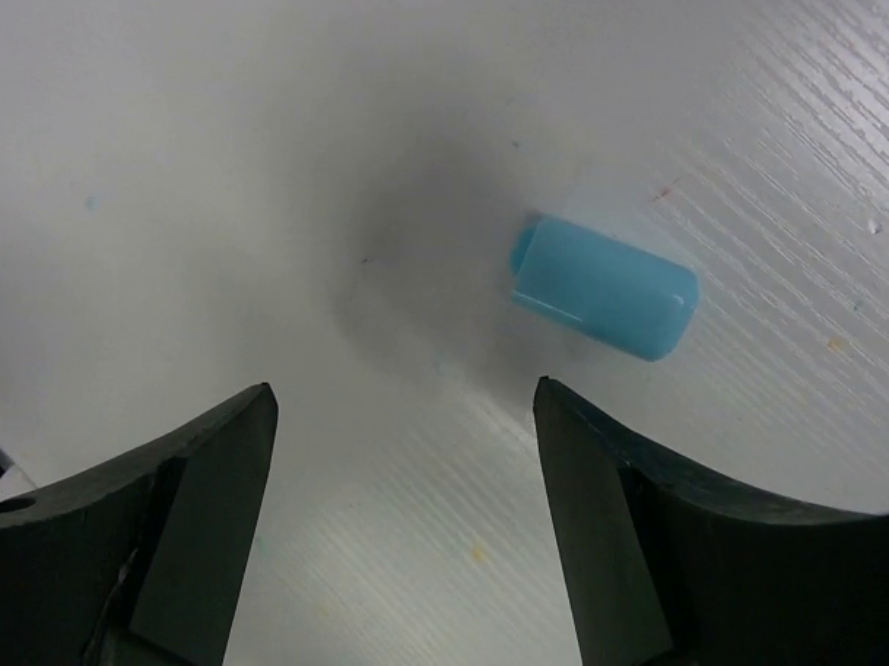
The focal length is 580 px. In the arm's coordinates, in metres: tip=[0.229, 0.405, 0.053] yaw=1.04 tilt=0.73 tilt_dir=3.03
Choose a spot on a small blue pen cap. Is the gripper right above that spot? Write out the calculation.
Small blue pen cap: pixel (591, 282)
Spot straight below the gripper: (435, 367)
Error right in the picture ≈ 0.044 m
Error up in the picture ≈ 0.029 m
Picture right, in the arm's axes = (cos(yaw), sin(yaw)) = (cos(1.04), sin(1.04)) = (0.506, 0.862)
Picture up, in the arm's axes = (-sin(yaw), cos(yaw)) = (-0.862, 0.506)
Move = error right * picture right + error up * picture up = 0.044 * (0.506, 0.862) + 0.029 * (-0.862, 0.506) = (-0.003, 0.053) m
Target = tip + move = (0.229, 0.405) + (-0.003, 0.053) = (0.226, 0.458) m
Distance to move = sqrt((-0.003)^2 + 0.053^2) = 0.053 m
Lined up (within 0.02 m)? 0.053 >= 0.02, so no
